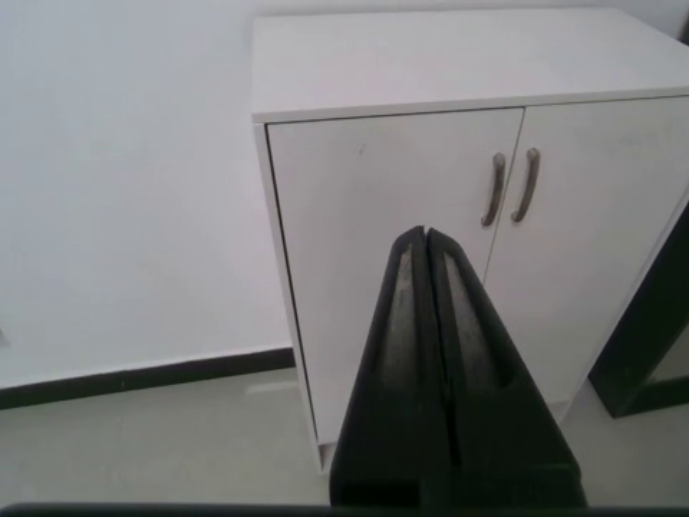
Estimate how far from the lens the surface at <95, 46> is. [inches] Roughly 26.5 in.
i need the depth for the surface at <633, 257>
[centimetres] Roughly 72.3 cm.
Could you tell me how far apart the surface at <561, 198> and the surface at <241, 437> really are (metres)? Roughly 0.895 m.
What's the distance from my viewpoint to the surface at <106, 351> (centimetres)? Roughly 111.9 cm.
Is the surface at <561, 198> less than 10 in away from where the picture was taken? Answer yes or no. No.
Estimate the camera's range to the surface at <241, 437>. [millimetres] Roughly 1120 mm.
